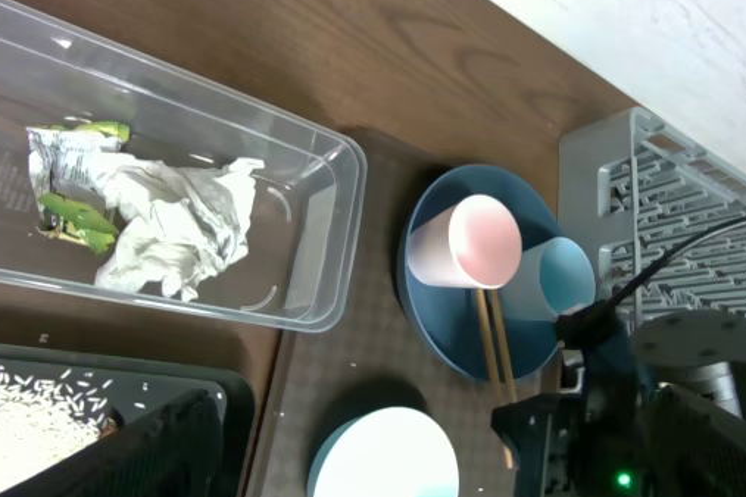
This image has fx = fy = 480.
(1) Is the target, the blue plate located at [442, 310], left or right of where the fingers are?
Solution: right
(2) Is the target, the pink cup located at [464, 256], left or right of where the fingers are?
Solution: right
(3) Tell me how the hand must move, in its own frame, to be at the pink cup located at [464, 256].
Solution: 2.7cm right, then 10.2cm down, then 26.2cm forward
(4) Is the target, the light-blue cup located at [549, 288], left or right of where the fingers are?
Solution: right
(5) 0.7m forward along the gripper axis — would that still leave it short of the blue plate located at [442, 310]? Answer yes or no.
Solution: no
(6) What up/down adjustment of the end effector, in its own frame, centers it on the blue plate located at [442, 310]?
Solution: 18.3cm down
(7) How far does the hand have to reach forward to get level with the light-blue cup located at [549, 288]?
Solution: 31.8cm
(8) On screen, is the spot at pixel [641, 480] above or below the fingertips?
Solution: below
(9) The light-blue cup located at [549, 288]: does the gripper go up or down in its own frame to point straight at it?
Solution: down
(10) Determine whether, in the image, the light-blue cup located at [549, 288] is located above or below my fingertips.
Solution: above
